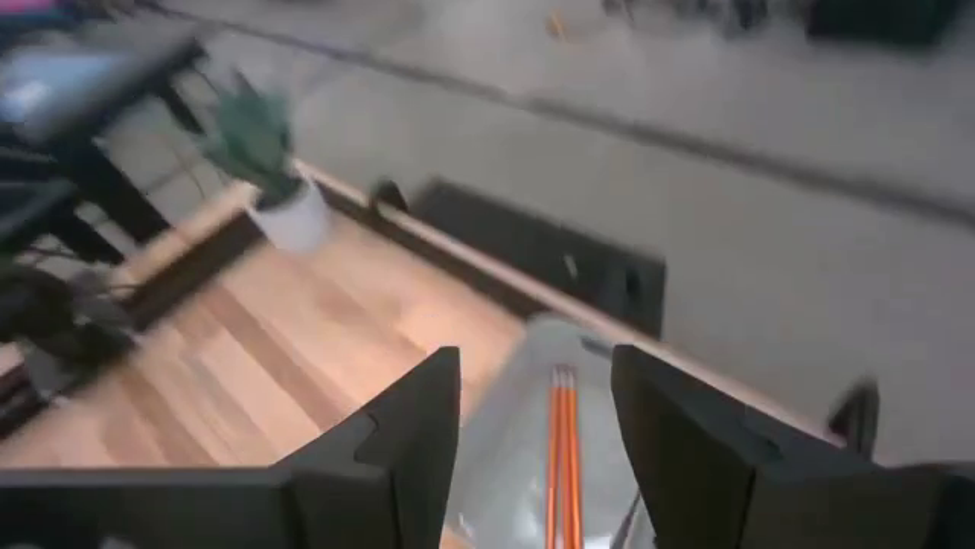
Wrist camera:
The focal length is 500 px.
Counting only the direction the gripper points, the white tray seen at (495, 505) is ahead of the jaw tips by 0.232 m.
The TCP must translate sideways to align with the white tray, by 0.005 m left.
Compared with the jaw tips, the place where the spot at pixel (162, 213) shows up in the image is higher.
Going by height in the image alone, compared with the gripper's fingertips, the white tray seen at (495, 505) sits lower.
